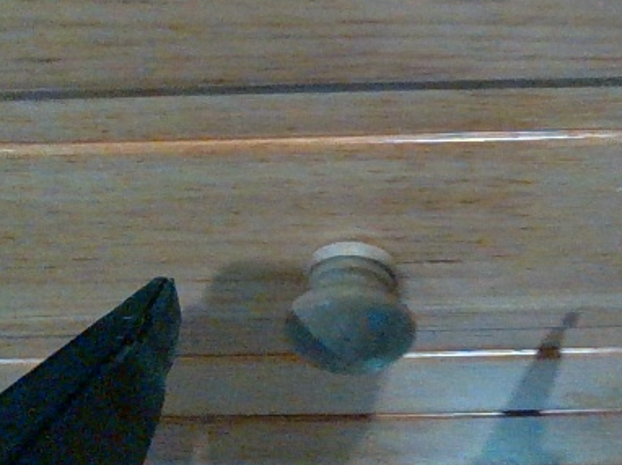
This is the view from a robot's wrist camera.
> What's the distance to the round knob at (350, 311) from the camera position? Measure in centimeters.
That's 11.7 centimeters.
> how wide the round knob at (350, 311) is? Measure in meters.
I'd put it at 0.022 meters.
